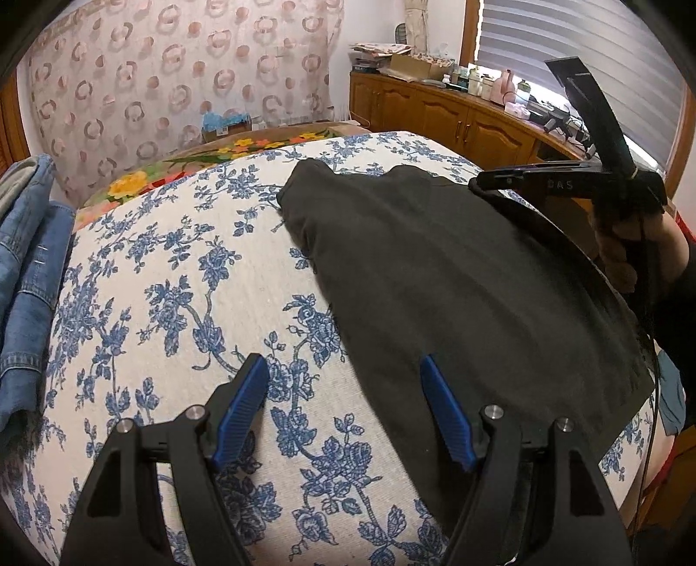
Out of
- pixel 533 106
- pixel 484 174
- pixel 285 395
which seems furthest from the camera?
pixel 533 106

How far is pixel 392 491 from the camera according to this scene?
0.291 feet

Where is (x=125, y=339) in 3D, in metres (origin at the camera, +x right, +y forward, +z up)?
(-0.138, 0.123, -0.031)

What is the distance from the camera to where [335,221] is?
16.5 cm

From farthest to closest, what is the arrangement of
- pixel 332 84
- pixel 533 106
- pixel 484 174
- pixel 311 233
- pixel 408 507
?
1. pixel 332 84
2. pixel 533 106
3. pixel 484 174
4. pixel 311 233
5. pixel 408 507

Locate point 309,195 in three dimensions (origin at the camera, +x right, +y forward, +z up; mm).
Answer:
(-27, 190, 70)

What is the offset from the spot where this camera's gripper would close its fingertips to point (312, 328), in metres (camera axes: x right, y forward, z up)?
(-0.017, 0.009, 0.014)

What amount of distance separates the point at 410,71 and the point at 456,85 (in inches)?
11.74

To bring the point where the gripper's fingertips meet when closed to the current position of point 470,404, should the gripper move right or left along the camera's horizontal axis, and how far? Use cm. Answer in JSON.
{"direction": "right", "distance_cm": 4.2}

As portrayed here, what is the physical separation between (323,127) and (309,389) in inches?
53.31

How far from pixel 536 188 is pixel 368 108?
199.2cm

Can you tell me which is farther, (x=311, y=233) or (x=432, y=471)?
(x=311, y=233)

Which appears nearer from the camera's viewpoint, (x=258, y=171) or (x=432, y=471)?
(x=432, y=471)

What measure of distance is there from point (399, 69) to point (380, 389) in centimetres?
189.7

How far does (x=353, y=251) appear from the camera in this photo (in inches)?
5.92

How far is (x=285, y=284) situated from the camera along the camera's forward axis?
157 mm

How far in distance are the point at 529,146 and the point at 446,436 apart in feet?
4.188

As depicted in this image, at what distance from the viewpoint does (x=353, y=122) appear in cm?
186.7

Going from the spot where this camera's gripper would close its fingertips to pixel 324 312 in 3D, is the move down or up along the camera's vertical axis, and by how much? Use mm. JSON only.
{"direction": "up", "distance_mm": 22}

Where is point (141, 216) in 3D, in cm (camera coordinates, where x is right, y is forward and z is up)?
(-20.4, 20.2, 7.3)

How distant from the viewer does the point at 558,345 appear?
12.3 centimetres

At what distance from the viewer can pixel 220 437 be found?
65 mm

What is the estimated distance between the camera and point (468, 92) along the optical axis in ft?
3.928

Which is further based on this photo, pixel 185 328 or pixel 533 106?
pixel 533 106

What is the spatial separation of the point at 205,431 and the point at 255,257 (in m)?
0.123

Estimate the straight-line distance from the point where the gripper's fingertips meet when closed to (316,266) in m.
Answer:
0.057

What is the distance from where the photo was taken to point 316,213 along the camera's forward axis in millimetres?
172
